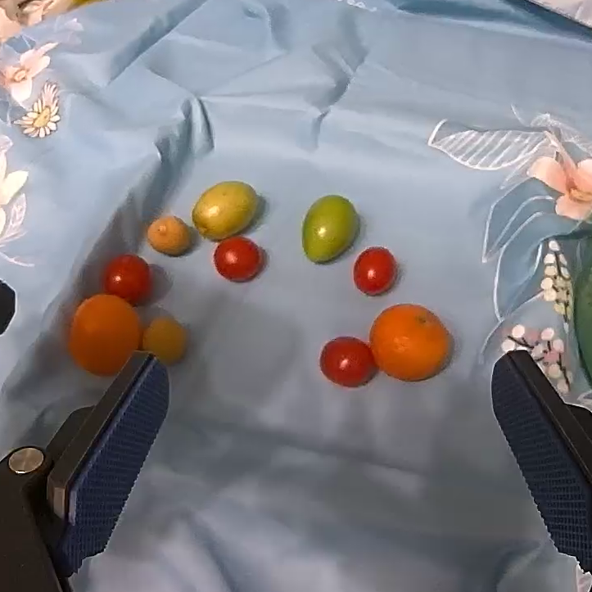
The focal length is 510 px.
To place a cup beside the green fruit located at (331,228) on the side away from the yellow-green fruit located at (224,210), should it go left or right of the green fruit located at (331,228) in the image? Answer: Right.
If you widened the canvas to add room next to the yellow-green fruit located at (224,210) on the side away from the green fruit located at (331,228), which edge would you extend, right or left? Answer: Left.
